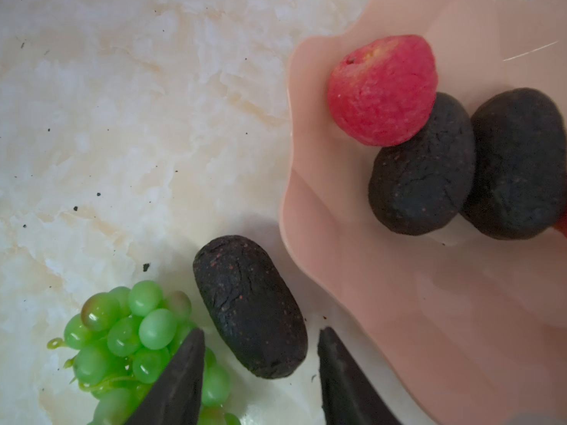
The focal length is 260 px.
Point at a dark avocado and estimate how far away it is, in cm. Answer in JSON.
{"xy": [244, 291], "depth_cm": 14.2}
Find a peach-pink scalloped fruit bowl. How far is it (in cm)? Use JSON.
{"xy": [495, 323], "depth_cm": 14.8}
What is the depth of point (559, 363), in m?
0.13
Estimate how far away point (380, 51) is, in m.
0.13
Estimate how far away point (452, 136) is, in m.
0.14
